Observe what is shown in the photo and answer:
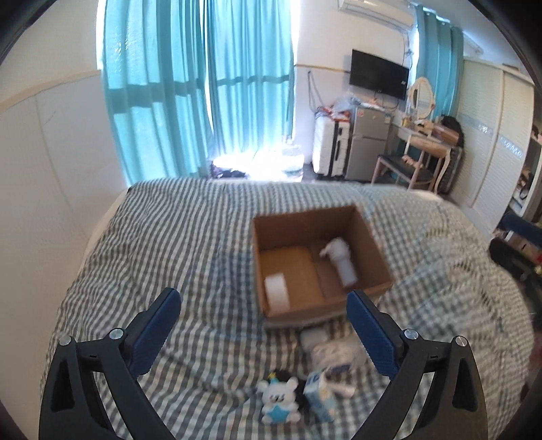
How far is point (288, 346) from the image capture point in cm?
31.9

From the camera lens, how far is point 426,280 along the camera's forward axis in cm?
31.3

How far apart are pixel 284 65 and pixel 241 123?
835 mm

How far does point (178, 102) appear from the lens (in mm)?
1227

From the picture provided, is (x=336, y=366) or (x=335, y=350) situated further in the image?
(x=335, y=350)

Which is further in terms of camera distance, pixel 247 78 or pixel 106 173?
pixel 247 78

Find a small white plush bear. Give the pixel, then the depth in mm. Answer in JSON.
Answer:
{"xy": [279, 399], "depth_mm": 205}

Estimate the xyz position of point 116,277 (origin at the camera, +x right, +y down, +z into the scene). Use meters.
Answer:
(-0.345, 0.108, 0.396)

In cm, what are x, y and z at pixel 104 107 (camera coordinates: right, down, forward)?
(-60.6, -47.5, 51.1)

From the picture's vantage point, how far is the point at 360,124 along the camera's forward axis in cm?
160.7

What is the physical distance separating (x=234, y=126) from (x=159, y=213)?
1.98m

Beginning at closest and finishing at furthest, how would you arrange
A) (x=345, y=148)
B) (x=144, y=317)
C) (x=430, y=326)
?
(x=144, y=317) < (x=430, y=326) < (x=345, y=148)

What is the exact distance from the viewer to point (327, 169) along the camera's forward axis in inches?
76.76

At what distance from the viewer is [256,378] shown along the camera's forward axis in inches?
10.64

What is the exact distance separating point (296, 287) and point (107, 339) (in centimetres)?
36.6

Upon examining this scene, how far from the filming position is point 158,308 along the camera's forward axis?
0.08 metres

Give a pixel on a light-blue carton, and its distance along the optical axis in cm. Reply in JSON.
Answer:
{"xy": [320, 394], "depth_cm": 20.2}

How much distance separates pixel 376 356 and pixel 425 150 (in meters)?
1.71

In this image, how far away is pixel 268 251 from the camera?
45.4cm
